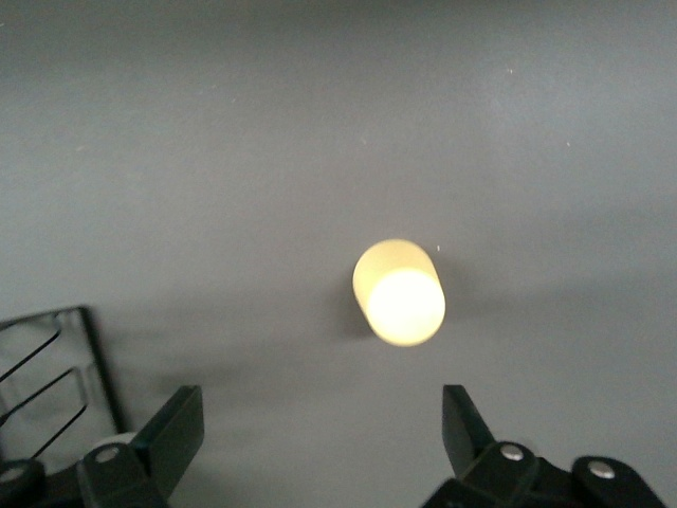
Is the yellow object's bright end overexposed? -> Yes
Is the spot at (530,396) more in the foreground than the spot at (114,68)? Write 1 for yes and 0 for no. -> 0
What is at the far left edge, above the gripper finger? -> A black wire rack
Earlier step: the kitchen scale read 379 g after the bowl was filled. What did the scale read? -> The scale read 379 g.
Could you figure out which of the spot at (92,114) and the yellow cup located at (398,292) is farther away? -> spot at (92,114)
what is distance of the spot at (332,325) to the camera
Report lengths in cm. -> 38.6
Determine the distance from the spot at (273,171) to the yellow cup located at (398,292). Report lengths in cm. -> 15.7
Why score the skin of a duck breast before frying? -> Scoring helps the fat render out so the skin turns crisp.
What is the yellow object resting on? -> A plain grey surface
